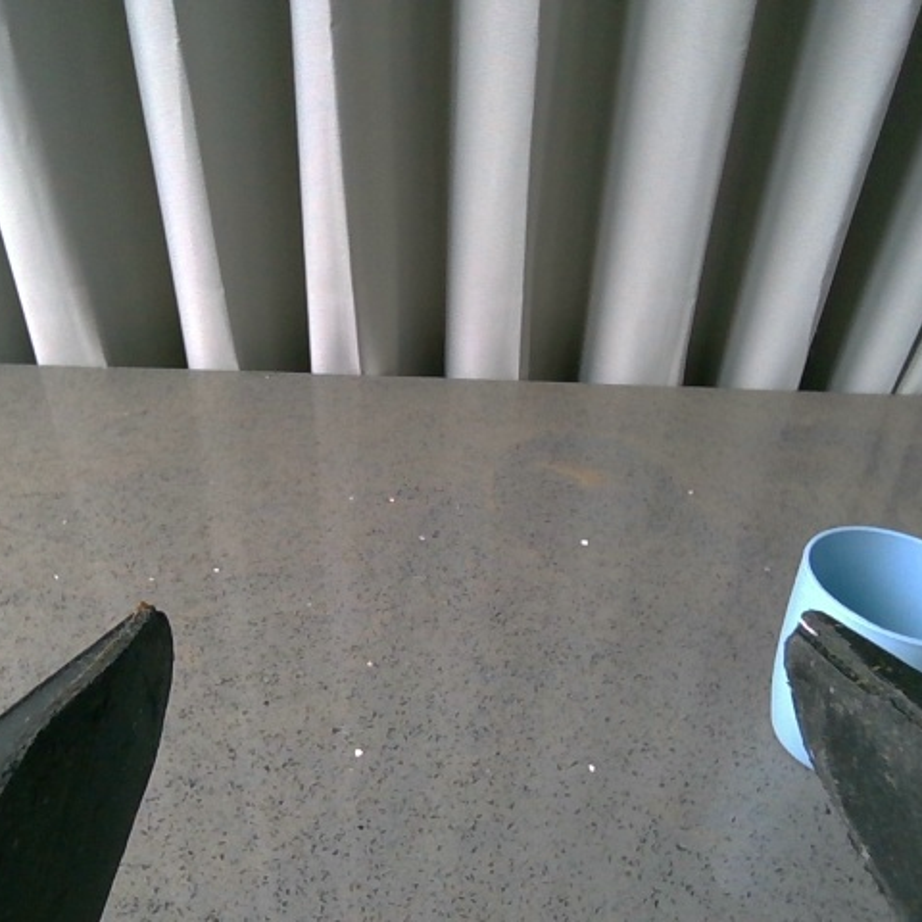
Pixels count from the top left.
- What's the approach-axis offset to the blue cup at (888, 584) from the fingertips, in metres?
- about 0.210 metres
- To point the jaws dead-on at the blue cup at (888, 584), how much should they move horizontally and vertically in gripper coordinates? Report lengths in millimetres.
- right: 224 millimetres and down: 159 millimetres
